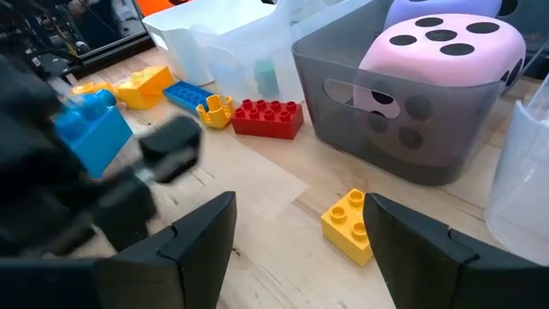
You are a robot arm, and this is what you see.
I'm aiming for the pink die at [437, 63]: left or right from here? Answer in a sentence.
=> To line up with the pink die, the gripper must shift right.
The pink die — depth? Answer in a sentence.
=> Relative to the camera, the pink die sits at a depth of 0.154 m.
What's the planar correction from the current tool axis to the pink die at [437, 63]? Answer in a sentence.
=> The sideways and vertical offset from the gripper's axis to the pink die at [437, 63] is 0.080 m to the right and 0.049 m up.
